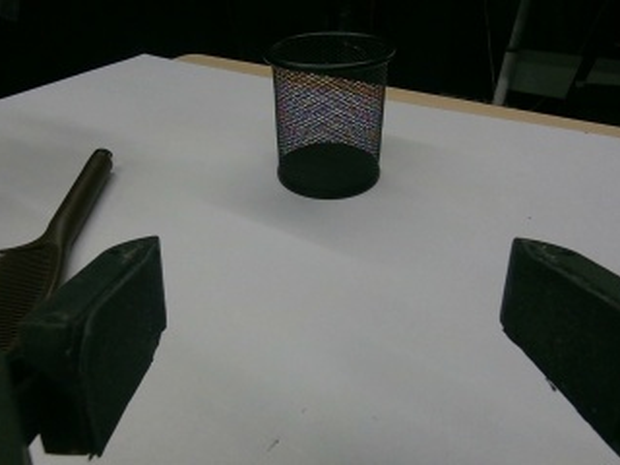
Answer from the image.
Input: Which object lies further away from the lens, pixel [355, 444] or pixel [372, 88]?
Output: Pixel [372, 88] is deeper.
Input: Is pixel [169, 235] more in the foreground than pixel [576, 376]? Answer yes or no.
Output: no
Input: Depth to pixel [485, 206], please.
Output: Somewhere near 30.6 centimeters.
